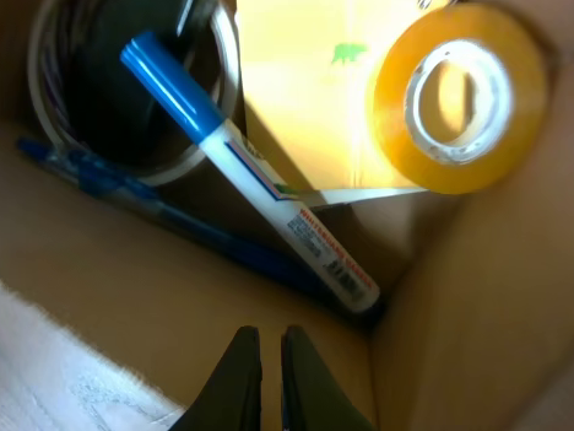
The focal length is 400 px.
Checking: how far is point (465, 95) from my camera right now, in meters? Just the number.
0.134

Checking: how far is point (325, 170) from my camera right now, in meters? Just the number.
0.158

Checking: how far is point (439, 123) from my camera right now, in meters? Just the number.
0.136

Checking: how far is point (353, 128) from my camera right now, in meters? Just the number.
0.153

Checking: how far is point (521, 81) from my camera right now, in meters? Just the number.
0.126

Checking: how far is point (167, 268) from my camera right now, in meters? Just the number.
0.132

